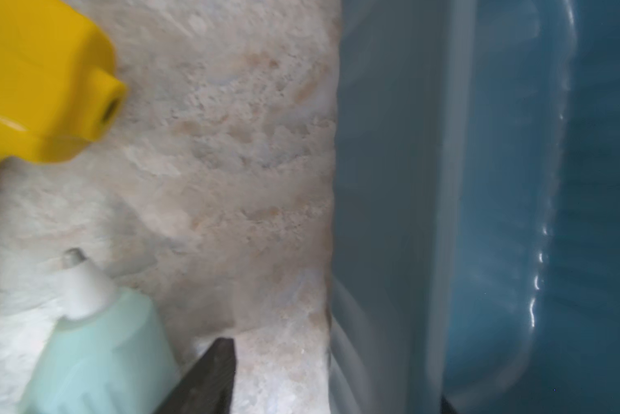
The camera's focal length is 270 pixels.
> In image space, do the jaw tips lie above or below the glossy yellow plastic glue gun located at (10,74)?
below
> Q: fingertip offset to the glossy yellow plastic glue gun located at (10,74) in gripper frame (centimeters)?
6.7 cm to the left, then 8.2 cm up, then 0.4 cm forward
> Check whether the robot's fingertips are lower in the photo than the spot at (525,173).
yes
